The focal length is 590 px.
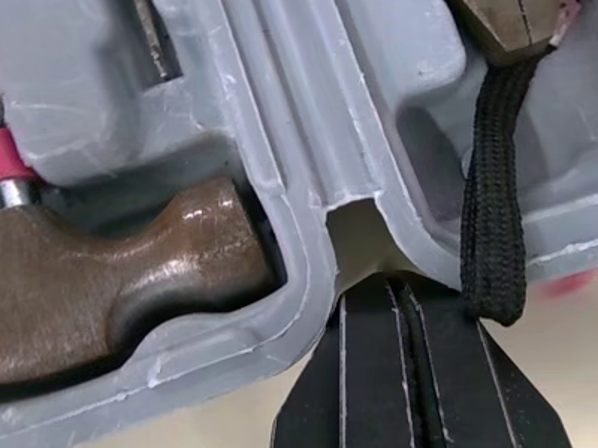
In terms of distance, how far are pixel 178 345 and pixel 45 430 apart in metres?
0.023

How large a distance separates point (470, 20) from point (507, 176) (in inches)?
0.99

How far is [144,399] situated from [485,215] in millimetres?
56

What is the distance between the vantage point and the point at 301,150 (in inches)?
3.34

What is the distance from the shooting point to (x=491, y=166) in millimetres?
84

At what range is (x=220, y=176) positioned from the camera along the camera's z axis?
0.091 m

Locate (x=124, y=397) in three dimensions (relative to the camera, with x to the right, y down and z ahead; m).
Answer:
(-0.025, 0.025, 0.084)

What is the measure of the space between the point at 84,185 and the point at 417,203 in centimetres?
5.4

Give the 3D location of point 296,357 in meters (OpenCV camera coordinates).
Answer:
(0.000, 0.019, 0.081)

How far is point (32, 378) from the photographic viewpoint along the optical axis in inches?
3.48

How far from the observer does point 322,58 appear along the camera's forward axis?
0.086m

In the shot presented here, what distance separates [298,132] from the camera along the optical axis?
85 mm

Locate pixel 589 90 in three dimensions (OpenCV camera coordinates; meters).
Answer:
(0.049, -0.022, 0.095)

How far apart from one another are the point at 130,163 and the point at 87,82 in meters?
0.014

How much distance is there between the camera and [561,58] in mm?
96

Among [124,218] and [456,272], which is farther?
[124,218]

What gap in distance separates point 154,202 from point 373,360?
0.050m

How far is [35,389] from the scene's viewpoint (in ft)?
0.292

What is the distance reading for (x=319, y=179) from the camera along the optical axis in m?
0.085
